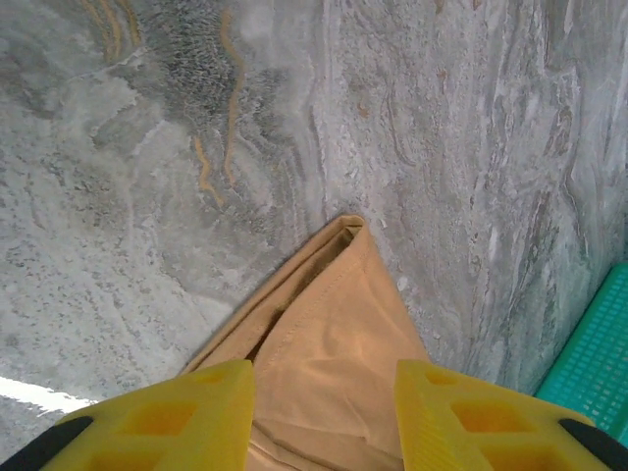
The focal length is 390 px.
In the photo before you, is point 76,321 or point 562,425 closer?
point 562,425

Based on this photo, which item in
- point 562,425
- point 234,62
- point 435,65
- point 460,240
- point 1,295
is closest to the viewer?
point 562,425

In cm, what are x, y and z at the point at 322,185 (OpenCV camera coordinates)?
(0.2, -2.4, 18.7)

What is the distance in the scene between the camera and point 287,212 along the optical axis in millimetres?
179

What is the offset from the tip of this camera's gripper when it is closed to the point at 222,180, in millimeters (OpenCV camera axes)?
(-40, -57, 61)

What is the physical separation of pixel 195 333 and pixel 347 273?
80mm

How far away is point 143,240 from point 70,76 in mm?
58

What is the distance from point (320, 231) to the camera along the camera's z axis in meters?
0.195

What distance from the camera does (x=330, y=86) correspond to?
0.562 feet

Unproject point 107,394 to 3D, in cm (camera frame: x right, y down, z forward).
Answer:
(-8.4, 6.3, 15.2)

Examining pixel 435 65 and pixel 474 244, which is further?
pixel 474 244

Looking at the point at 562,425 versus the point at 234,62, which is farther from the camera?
the point at 234,62

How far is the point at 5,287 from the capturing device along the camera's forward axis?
11.9 centimetres

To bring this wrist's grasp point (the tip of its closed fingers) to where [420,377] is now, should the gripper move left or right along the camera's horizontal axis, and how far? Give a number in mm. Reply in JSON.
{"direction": "right", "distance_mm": 20}

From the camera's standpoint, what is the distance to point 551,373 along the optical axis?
21.62 inches

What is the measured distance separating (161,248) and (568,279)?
511 mm

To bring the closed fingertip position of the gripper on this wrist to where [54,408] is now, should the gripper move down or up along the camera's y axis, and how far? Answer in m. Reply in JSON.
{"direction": "down", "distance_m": 0.029}

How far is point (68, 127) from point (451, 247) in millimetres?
243

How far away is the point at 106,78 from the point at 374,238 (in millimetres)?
153

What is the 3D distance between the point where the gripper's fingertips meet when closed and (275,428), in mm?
144

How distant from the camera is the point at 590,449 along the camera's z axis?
0.181 feet

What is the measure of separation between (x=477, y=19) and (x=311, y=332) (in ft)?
0.657

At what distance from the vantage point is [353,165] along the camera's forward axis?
19.5 cm

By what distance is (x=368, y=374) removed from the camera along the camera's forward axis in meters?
0.255

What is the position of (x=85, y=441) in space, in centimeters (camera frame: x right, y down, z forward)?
(-3.5, 3.1, 5.8)

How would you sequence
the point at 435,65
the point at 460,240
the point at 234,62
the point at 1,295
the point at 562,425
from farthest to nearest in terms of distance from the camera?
the point at 460,240 > the point at 435,65 > the point at 234,62 > the point at 1,295 > the point at 562,425

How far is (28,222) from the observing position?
118 mm
